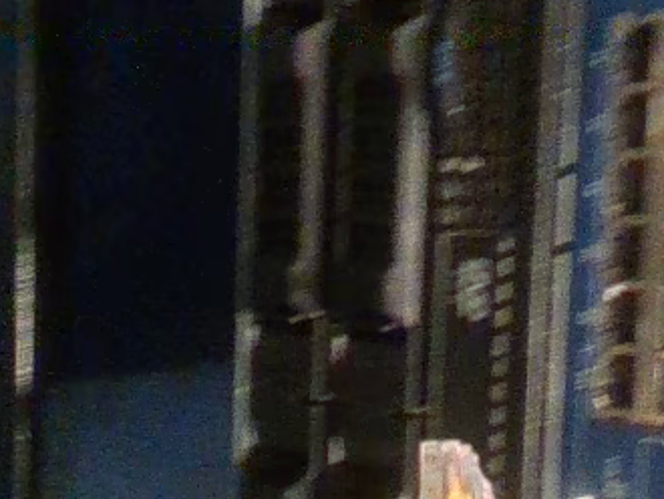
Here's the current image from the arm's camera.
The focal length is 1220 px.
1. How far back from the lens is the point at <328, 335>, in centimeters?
Depth: 30 centimeters.
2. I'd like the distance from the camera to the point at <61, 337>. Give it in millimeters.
416 millimeters or so.
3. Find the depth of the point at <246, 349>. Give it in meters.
0.32 meters or so.
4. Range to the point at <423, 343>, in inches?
Maybe 11 inches.
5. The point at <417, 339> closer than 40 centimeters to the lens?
Yes.
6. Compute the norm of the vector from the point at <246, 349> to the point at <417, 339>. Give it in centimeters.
I'd say 5 centimeters.
